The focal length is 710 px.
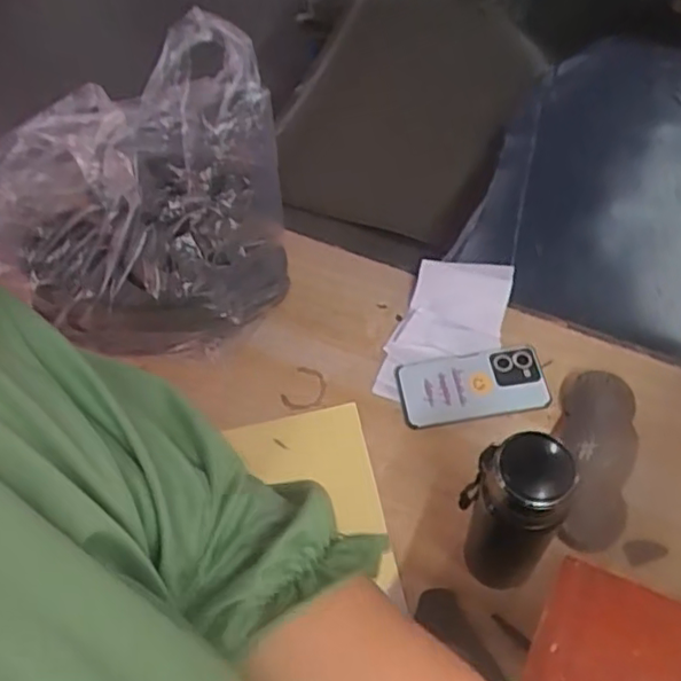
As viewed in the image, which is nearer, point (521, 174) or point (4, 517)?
point (4, 517)

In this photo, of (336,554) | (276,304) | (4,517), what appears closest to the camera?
(4,517)

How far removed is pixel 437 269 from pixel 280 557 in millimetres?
637

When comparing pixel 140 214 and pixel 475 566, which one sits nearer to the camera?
pixel 475 566

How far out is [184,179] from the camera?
81.3 centimetres

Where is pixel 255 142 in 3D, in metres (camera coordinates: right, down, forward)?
(-0.093, -0.215, 0.770)

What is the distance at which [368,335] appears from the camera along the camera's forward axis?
901 millimetres

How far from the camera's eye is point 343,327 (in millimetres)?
914

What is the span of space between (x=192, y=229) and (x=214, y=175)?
77 millimetres

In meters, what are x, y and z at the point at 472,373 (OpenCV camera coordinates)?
(0.157, 0.039, 0.842)

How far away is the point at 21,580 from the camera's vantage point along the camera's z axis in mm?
234

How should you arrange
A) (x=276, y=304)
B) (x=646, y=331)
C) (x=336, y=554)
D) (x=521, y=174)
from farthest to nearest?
(x=521, y=174), (x=646, y=331), (x=276, y=304), (x=336, y=554)

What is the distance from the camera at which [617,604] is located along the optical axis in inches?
17.90

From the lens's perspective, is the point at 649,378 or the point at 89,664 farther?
the point at 649,378

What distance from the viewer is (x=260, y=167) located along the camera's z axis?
30.25 inches

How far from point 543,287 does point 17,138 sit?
80.3cm

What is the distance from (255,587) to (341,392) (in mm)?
524

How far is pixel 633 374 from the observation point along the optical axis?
2.730ft

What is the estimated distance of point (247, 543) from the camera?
359 millimetres

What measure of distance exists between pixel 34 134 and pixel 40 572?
30.72 inches

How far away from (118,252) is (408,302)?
36.3cm

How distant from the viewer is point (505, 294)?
2.933 ft

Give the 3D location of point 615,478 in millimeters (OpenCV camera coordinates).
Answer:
(292, 147, 756)
